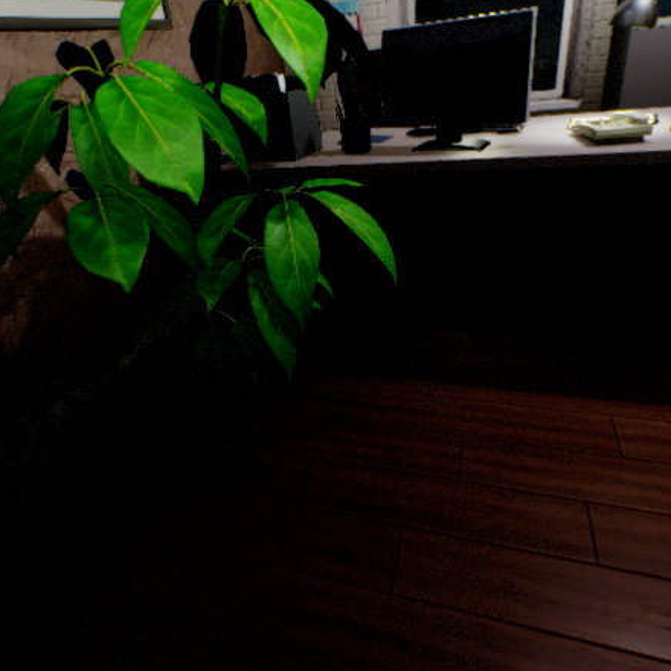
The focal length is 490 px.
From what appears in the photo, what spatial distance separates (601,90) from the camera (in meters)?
3.44

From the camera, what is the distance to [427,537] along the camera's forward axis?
4.75 ft

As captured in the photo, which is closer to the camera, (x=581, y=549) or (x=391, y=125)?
(x=581, y=549)

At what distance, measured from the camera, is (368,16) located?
11.6 ft

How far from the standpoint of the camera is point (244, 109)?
55.4 inches

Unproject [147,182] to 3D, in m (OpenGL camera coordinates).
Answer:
(-0.97, 0.78, -2.39)

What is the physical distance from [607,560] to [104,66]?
1.93m

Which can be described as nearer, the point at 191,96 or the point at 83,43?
the point at 191,96

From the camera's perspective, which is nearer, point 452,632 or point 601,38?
point 452,632

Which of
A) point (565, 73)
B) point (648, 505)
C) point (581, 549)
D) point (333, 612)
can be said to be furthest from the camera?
point (565, 73)

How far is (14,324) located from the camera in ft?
5.76

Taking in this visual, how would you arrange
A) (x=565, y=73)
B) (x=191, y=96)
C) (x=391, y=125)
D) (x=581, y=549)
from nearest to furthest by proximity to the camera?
(x=191, y=96), (x=581, y=549), (x=391, y=125), (x=565, y=73)

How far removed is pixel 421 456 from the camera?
1712mm

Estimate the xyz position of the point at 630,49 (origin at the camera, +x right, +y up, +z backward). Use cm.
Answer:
(170, 166, -285)

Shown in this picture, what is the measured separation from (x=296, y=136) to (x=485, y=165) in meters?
0.75

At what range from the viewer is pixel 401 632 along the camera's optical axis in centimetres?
123

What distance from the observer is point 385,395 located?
6.59ft

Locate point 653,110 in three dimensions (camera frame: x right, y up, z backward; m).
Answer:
(1.33, 0.95, -2.09)

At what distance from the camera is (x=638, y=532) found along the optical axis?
55.8 inches

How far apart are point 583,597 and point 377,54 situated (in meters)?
3.04

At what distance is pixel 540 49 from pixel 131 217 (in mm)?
3489

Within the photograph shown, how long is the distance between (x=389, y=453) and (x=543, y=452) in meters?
0.51

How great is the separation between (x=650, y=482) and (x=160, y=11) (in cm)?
291
